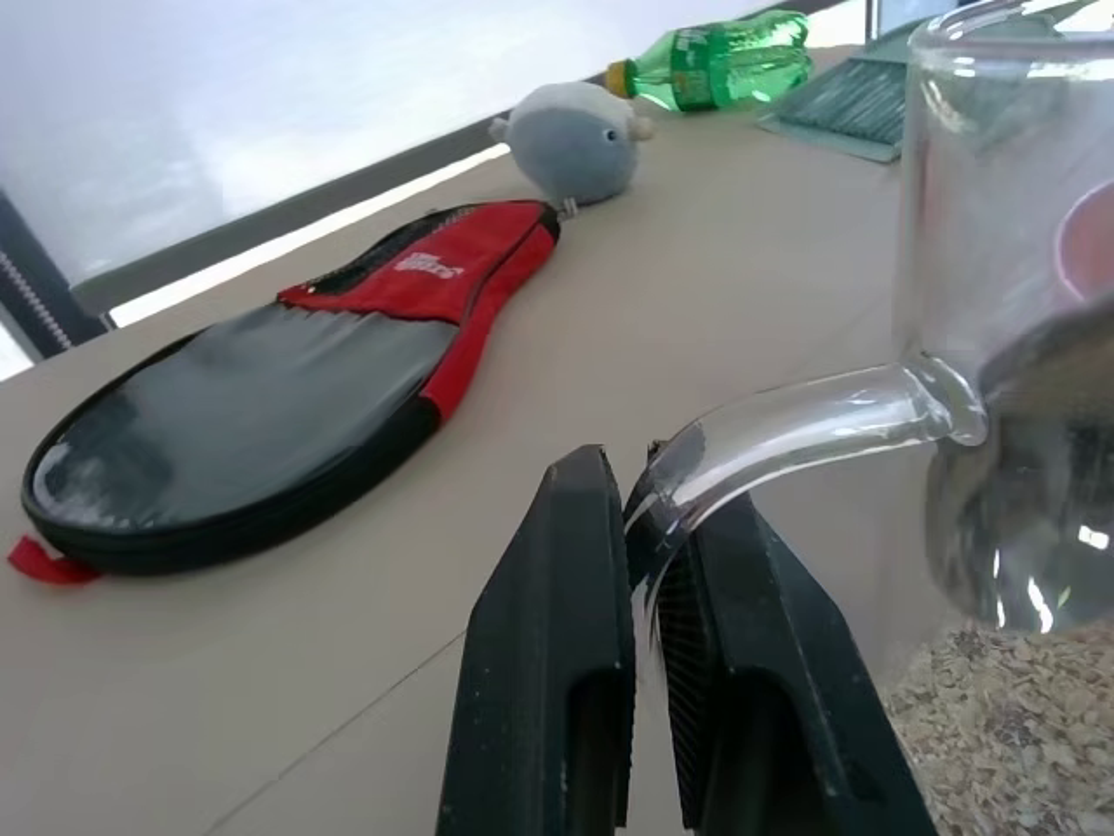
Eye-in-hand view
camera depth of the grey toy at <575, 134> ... 40.4 cm
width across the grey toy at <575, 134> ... 7.7 cm
